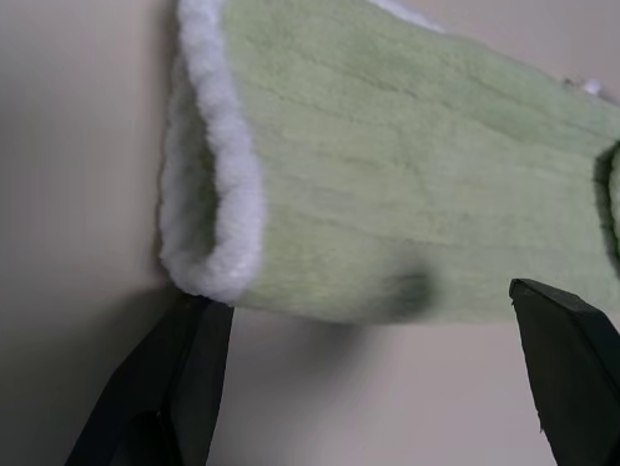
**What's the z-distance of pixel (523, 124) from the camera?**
It's about 19.8cm away.

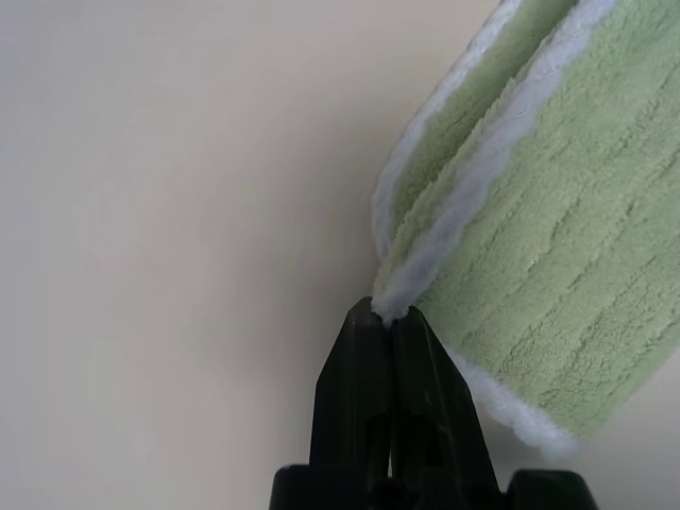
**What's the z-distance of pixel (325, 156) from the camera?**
It's about 18.0cm away.

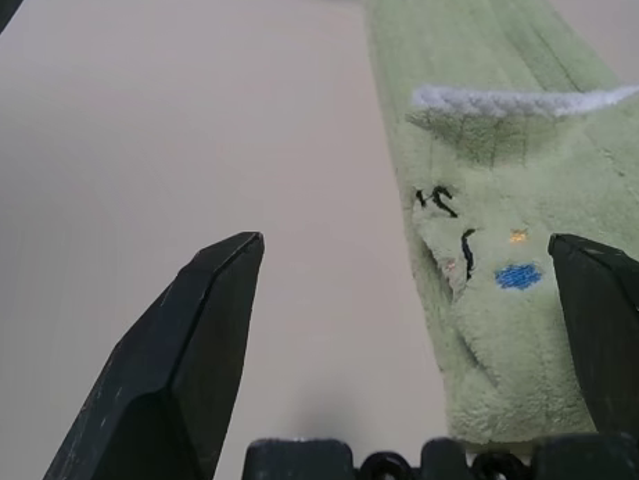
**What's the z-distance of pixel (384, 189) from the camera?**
It's about 22.6cm away.

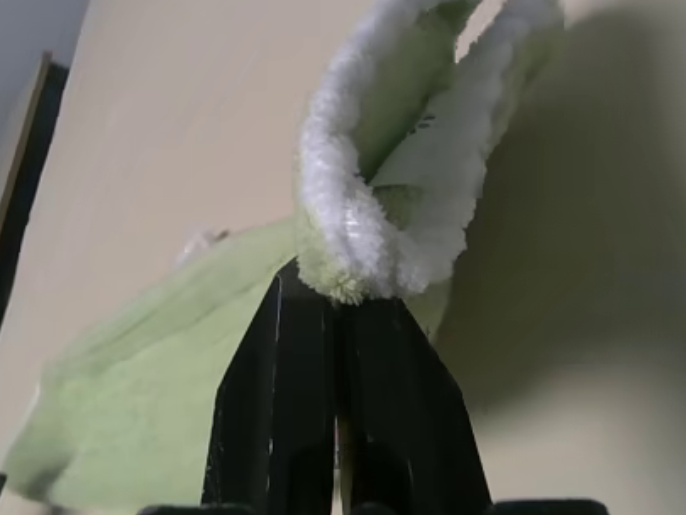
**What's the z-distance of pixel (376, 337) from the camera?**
It's about 9.7cm away.

